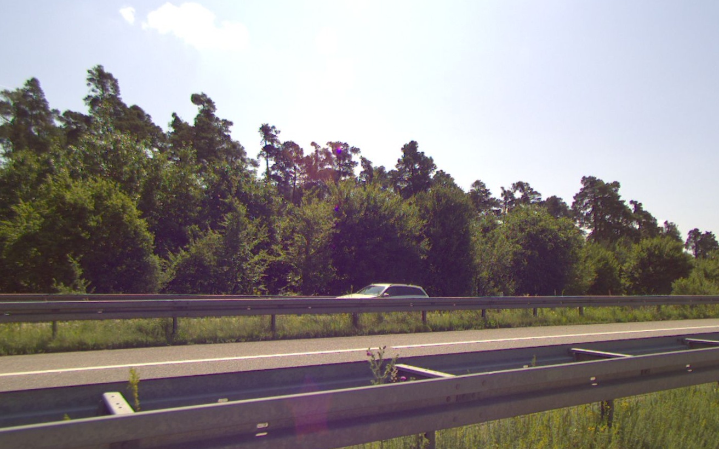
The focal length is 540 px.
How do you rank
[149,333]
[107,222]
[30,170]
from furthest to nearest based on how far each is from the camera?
1. [30,170]
2. [107,222]
3. [149,333]

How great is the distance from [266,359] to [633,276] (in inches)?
2383

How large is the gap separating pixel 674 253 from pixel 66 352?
6295 cm

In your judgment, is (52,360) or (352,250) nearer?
(52,360)

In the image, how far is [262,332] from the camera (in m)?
10.1

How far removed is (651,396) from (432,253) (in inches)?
1188

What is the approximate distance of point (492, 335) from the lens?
11.1 meters

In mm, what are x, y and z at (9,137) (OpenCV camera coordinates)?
(-33821, -8114, 51286)

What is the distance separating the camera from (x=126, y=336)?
878 cm

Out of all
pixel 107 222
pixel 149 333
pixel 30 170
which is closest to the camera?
pixel 149 333

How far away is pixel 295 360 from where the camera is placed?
7.71 meters

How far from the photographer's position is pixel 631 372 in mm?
4360

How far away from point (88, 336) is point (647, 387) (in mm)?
7903

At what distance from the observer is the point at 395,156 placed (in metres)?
68.3

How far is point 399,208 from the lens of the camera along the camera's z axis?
112 ft

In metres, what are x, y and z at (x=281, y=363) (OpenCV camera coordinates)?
(-1.10, 1.87, 7.39)

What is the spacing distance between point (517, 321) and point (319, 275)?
1690 cm

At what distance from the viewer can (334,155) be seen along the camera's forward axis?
6309cm

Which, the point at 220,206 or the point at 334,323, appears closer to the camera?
the point at 334,323

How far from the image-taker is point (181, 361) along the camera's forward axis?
7.22m

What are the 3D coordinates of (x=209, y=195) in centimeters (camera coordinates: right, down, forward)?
(-995, -183, 3560)

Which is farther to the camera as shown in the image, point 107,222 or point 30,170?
point 30,170

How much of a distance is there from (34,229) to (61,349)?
16184mm
